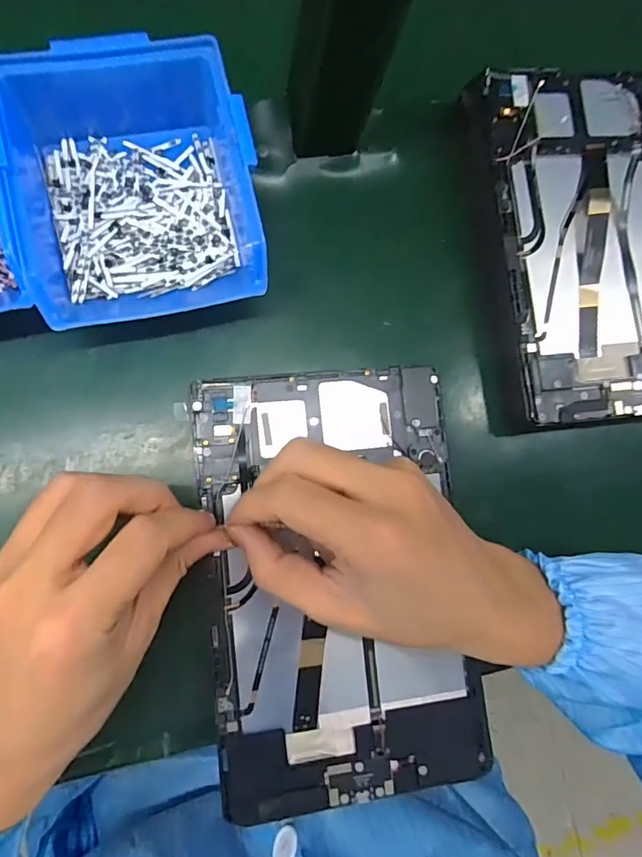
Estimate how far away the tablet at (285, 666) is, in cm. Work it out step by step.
Endpoints: (324, 373), (360, 802)
True span ≈ 24.8 cm
Apparent span = √((360 - 324)² + (802 - 373)²) = 431 px
Focal length ≈ 490 px
Depth = focal length · true span / apparent span = 490 · 24.8 / 431 = 28.2 cm
